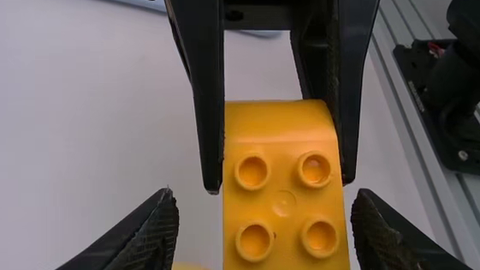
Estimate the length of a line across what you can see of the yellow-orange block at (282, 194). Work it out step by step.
Physical size ≈ 3.0 cm
Edges: (222, 194), (342, 194)
Size in pixels = 342 − 222 = 120 px
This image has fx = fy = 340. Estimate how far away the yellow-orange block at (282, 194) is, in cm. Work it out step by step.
Depth = focal length × physical size ÷ size in pixels = 340 × 3.0 ÷ 120 = 8.5 cm
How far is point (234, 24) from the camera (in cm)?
14.5
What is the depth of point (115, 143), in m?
0.299
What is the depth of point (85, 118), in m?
0.309
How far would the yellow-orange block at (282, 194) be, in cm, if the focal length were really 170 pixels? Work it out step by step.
Depth = focal length × physical size ÷ size in pixels = 170 × 3.0 ÷ 120 = 4.2 cm
